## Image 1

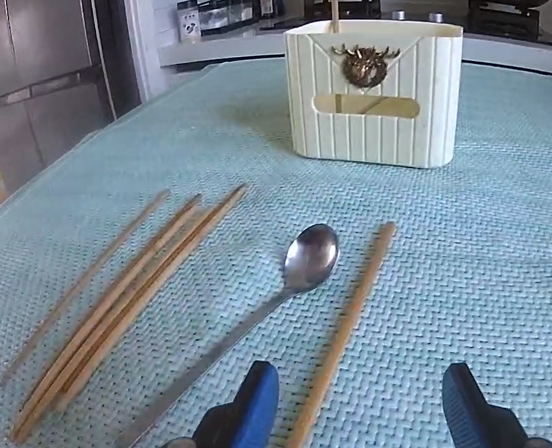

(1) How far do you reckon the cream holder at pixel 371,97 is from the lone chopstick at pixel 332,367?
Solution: Just about 243 millimetres.
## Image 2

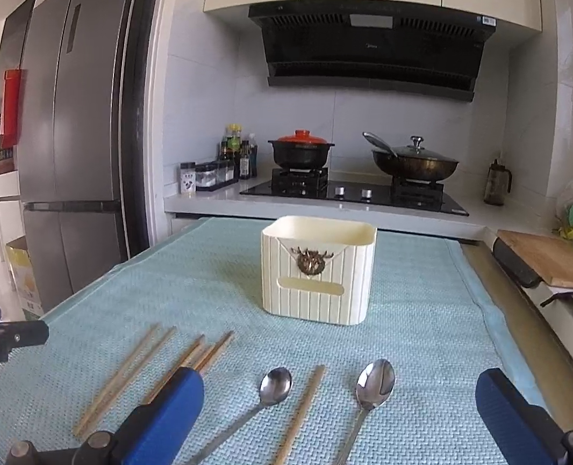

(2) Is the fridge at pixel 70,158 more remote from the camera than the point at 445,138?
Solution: no
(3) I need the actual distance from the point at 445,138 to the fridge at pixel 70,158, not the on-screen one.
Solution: I'd say 1590 millimetres.
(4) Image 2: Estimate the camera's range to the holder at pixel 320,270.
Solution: 448 millimetres or so.
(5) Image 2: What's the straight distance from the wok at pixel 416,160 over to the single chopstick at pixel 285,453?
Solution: It comes to 968 millimetres.
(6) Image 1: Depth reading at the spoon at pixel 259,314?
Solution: 230 millimetres from the camera.
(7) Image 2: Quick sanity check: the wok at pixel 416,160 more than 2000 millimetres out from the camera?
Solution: no
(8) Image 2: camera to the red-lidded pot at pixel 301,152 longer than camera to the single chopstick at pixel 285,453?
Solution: yes
